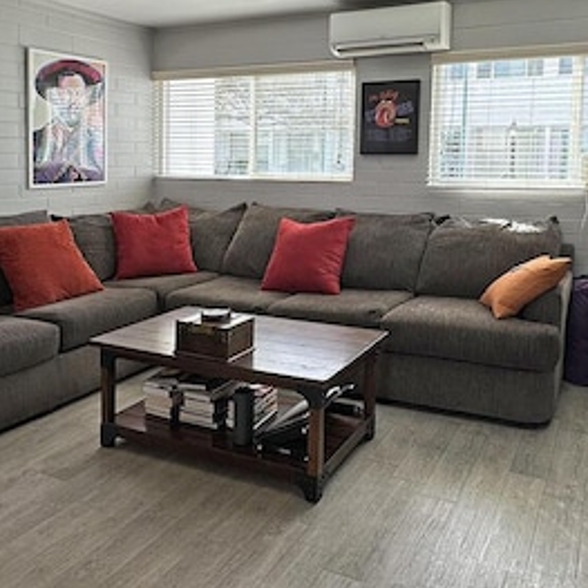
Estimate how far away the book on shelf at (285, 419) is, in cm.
264.6
